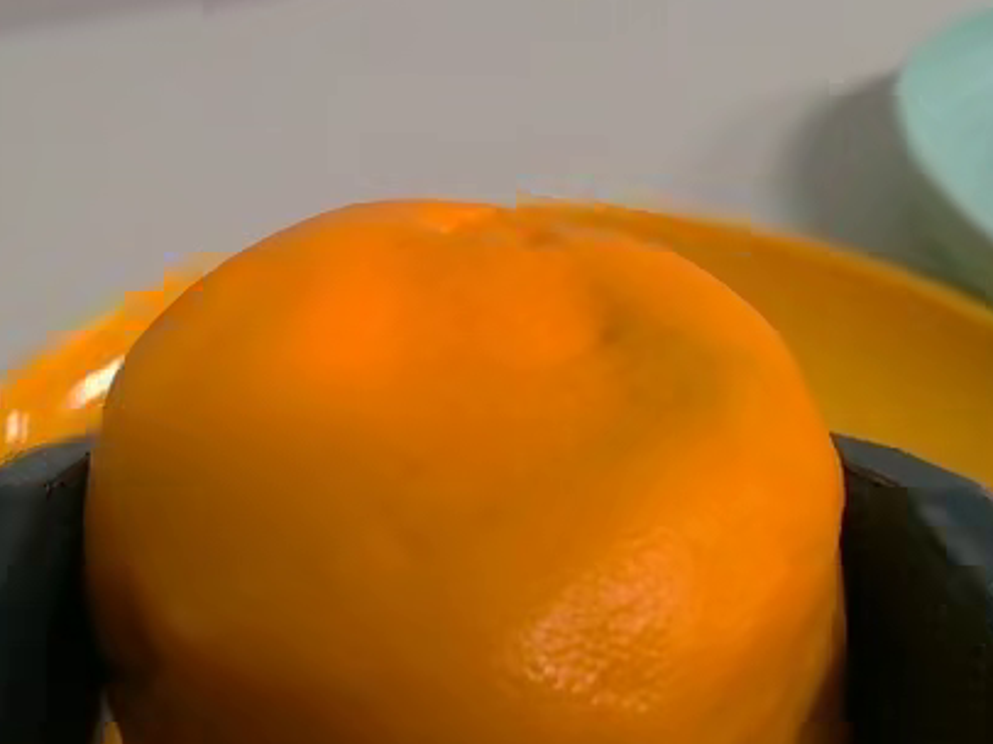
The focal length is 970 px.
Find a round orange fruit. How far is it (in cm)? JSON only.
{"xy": [465, 502], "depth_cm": 6.6}
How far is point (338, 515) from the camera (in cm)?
6.6
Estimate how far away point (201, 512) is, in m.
0.070
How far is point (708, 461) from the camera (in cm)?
6.8
